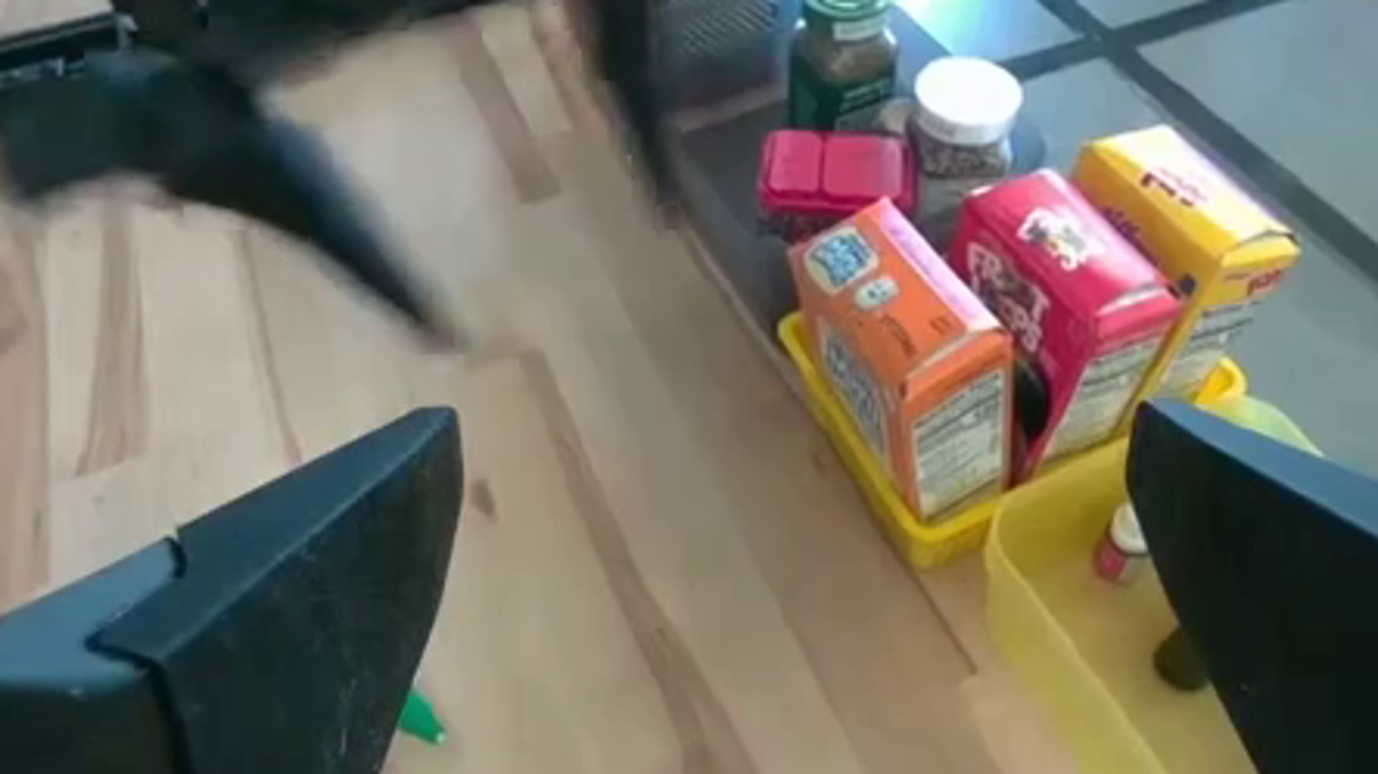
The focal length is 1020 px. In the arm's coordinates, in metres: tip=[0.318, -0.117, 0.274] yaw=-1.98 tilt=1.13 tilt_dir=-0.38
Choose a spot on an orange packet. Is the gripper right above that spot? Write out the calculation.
Orange packet: at (906, 365)
Spot straight below the gripper: below the picture
Gap right in the picture ≈ 0.035 m
Gap up in the picture ≈ 0.133 m
Picture right, in the arm's axes = (cos(yaw), sin(yaw)) = (cos(-1.98), sin(-1.98)) = (-0.398, -0.917)
Picture up, in the arm's axes = (-sin(yaw), cos(yaw)) = (0.917, -0.398)
Move = gap right * picture right + gap up * picture up = 0.035 * (-0.398, -0.917) + 0.133 * (0.917, -0.398) = (0.108, -0.085) m
Target = tip + move = (0.318, -0.117) + (0.108, -0.085) = (0.426, -0.202) m
Distance to move = sqrt(0.108^2 + (-0.085)^2) = 0.137 m
Lined up (within 0.02 m)? 0.137 >= 0.02, so no
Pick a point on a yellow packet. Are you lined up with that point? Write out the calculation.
Yellow packet: at (1186, 228)
Spot straight below the gripper: below the picture
Gap right in the picture ≈ 0.138 m
Gap up in the picture ≈ 0.192 m
Picture right, in the arm's axes = (cos(yaw), sin(yaw)) = (cos(-1.98), sin(-1.98)) = (-0.398, -0.917)
Picture up, in the arm's axes = (-sin(yaw), cos(yaw)) = (0.917, -0.398)
Move = gap right * picture right + gap up * picture up = 0.138 * (-0.398, -0.917) + 0.192 * (0.917, -0.398) = (0.121, -0.203) m
Target = tip + move = (0.318, -0.117) + (0.121, -0.203) = (0.439, -0.320) m
Distance to move = sqrt(0.121^2 + (-0.203)^2) = 0.236 m
Lined up (within 0.02 m)? 0.236 >= 0.02, so no
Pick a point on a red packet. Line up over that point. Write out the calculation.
Red packet: at (1056, 318)
Spot straight below the gripper: below the picture
Gap right in the picture ≈ 0.090 m
Gap up in the picture ≈ 0.167 m
Picture right, in the arm's axes = (cos(yaw), sin(yaw)) = (cos(-1.98), sin(-1.98)) = (-0.398, -0.917)
Picture up, in the arm's axes = (-sin(yaw), cos(yaw)) = (0.917, -0.398)
Move = gap right * picture right + gap up * picture up = 0.090 * (-0.398, -0.917) + 0.167 * (0.917, -0.398) = (0.117, -0.149) m
Target = tip + move = (0.318, -0.117) + (0.117, -0.149) = (0.435, -0.266) m
Distance to move = sqrt(0.117^2 + (-0.149)^2) = 0.189 m
Already lined up (within 0.02 m)? 0.189 >= 0.02, so no
